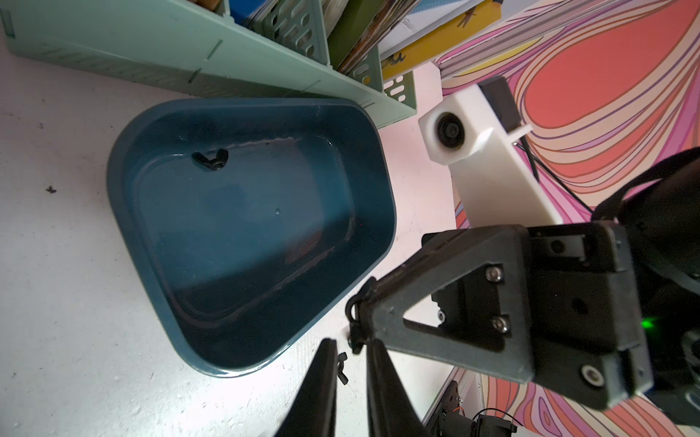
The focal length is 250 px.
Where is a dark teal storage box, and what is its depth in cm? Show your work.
Position in the image: (253, 240)
Edges: (135, 266), (386, 167)
Span in the image = √((386 − 135)² + (266 − 167)²) = 270 px
Actual span ≈ 23.8 cm
Depth = focal length × actual span / span in the image = 250 × 23.8 / 270 = 22.0 cm
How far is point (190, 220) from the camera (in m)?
0.188
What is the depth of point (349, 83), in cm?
20.9
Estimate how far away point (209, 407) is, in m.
0.193
